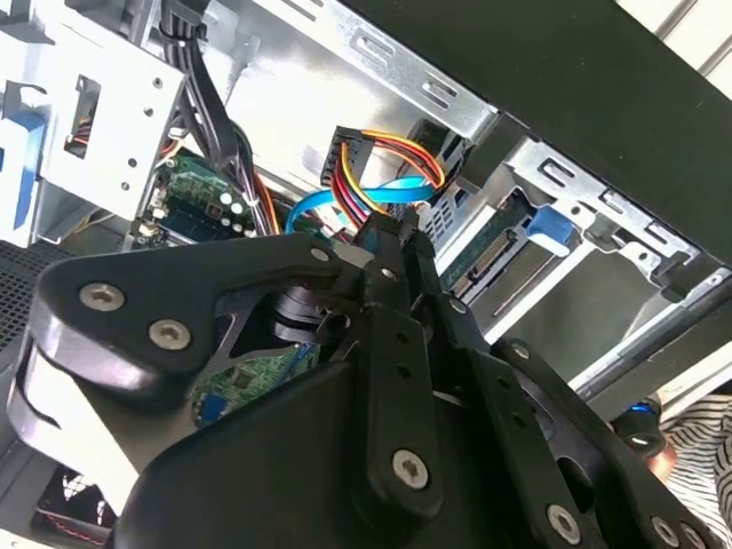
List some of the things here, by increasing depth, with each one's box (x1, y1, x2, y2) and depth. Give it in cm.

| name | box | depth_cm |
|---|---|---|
| metal drive bracket | [255, 0, 498, 141] | 12.1 |
| metal drive bracket | [26, 9, 184, 220] | 14.1 |
| metal drive bracket | [507, 138, 699, 273] | 14.8 |
| blue plastic latch | [526, 206, 573, 257] | 16.6 |
| green circuit board | [439, 197, 527, 292] | 17.7 |
| black cable bundle | [160, 0, 279, 234] | 19.6 |
| blue flat cable | [285, 176, 433, 233] | 21.7 |
| green circuit board | [166, 154, 232, 210] | 31.7 |
| green circuit board | [192, 345, 318, 427] | 44.5 |

